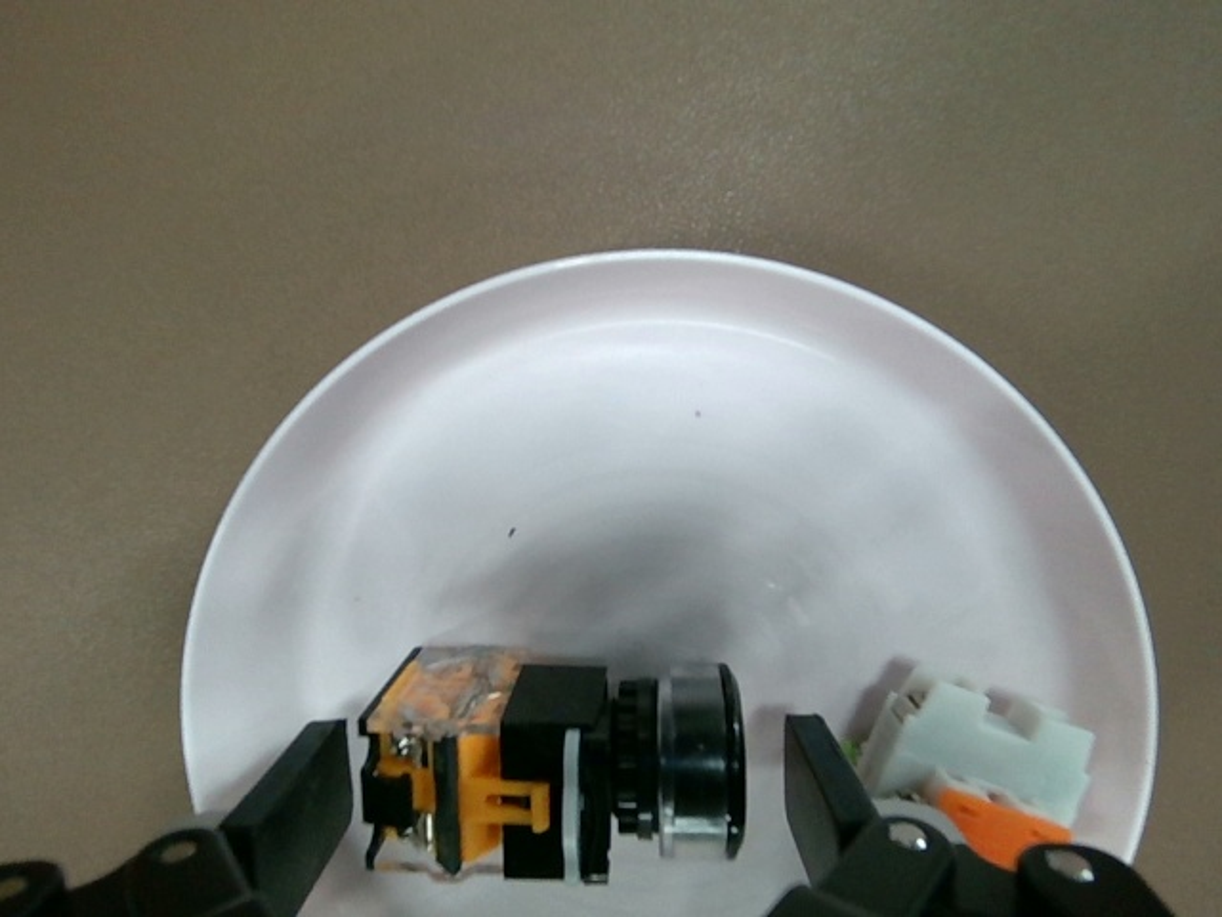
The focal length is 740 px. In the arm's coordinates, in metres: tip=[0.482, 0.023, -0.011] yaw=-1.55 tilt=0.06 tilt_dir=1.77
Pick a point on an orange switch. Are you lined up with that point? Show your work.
Orange switch: pixel (556, 767)
Where the gripper would land: (566, 730)
Offset right in the image ≈ 0.003 m
Offset up in the image ≈ 0.013 m (as if seen from straight overhead; perspective puts the point's pixel below the landing spot)
Image right, in the arm's axes = (cos(yaw), sin(yaw)) = (cos(-1.55), sin(-1.55)) = (0.021, -1.000)
Image up, in the arm's axes = (-sin(yaw), cos(yaw)) = (1.000, 0.021)
Move = offset right × image right + offset up × image up = 0.003 × (0.021, -1.000) + 0.013 × (1.000, 0.021) = (0.013, -0.003) m
New position = tip + move = (0.482, 0.023) + (0.013, -0.003) = (0.495, 0.020) m
Length of the move = √(0.013² + (-0.003)²) = 0.013 m
Lined up (within 0.02 m)? 0.013 < 0.02, so yes
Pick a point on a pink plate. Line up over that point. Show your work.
Pink plate: pixel (669, 440)
Where the gripper would land: (566, 730)
Offset right in the image ≈ 0.022 m
Offset up in the image ≈ 0.066 m
Image right, in the arm's axes = (cos(yaw), sin(yaw)) = (cos(-1.55), sin(-1.55)) = (0.021, -1.000)
Image up, in the arm's axes = (-sin(yaw), cos(yaw)) = (1.000, 0.021)
Move = offset right × image right + offset up × image up = 0.022 × (0.021, -1.000) + 0.066 × (1.000, 0.021) = (0.066, -0.021) m
New position = tip + move = (0.482, 0.023) + (0.066, -0.021) = (0.548, 0.002) m
Length of the move = √(0.066² + (-0.021)²) = 0.069 m
Already lined up (within 0.02 m)? 0.069 ≥ 0.02, so no
